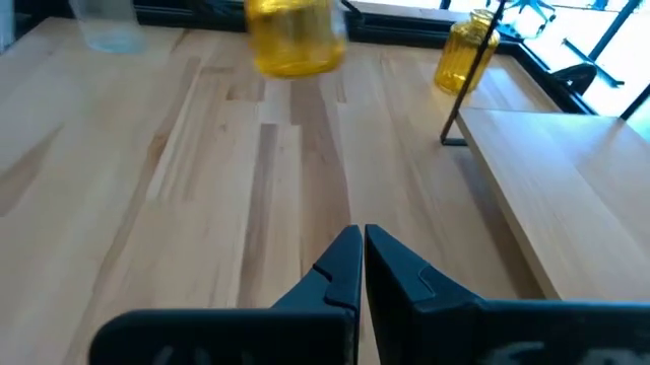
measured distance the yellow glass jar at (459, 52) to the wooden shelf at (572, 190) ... 230 mm.
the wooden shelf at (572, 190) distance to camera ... 279 mm.
